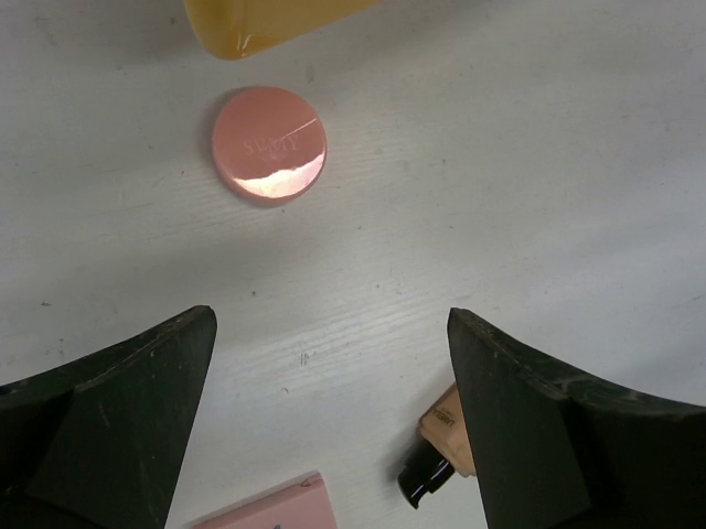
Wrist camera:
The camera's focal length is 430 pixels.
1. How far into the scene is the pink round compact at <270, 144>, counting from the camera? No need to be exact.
21 cm
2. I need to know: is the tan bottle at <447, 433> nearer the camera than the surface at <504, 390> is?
Nope
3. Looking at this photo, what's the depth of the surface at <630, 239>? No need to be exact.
30 cm
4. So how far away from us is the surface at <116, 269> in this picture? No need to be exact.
20 cm
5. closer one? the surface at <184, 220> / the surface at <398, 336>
The surface at <184, 220>
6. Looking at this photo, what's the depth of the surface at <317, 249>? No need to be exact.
23 cm
